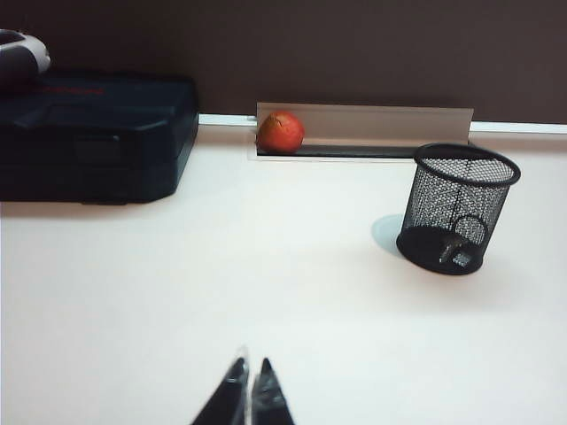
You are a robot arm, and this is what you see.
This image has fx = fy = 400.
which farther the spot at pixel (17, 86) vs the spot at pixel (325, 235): the spot at pixel (17, 86)
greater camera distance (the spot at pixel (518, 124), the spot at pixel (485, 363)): the spot at pixel (518, 124)
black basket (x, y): (455, 207)
